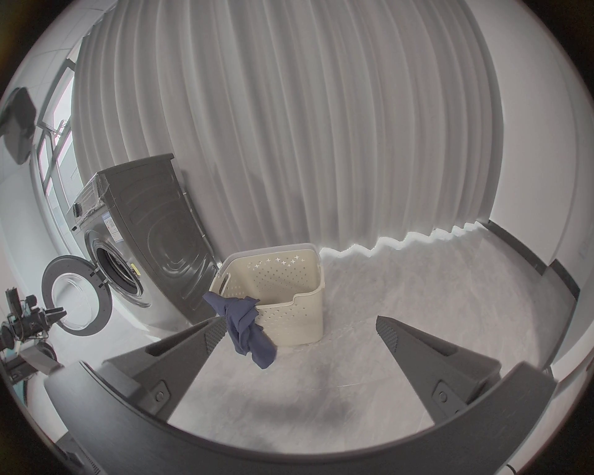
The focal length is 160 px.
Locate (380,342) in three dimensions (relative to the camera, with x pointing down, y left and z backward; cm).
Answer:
(43.1, -33.6, -53.6)

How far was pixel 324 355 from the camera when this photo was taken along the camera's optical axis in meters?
0.544

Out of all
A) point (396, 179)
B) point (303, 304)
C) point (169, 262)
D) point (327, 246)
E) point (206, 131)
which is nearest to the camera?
point (303, 304)

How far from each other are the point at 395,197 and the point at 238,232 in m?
1.013

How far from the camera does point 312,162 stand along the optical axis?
763 mm

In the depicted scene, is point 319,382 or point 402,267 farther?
point 402,267

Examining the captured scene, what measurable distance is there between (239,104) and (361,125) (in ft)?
2.000

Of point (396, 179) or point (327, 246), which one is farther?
point (327, 246)

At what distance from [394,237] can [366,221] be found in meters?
0.274

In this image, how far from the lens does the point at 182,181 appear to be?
715 mm

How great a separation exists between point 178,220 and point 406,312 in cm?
113.5

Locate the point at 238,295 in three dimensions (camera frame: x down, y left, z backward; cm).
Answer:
(25.3, 25.6, -64.8)

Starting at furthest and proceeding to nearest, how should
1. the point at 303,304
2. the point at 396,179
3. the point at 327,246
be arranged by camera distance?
the point at 327,246, the point at 396,179, the point at 303,304

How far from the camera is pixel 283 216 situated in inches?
36.52

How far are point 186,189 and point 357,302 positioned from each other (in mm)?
1095

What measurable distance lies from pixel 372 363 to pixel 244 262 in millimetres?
656

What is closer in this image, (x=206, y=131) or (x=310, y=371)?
(x=310, y=371)

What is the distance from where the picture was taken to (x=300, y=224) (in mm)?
949

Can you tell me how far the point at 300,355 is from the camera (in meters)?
0.562

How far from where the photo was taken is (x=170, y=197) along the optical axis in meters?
0.587

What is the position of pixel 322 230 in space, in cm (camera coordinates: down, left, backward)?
(-3.8, -15.3, -96.5)

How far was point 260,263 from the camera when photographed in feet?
2.201

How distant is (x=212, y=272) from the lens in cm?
84.3
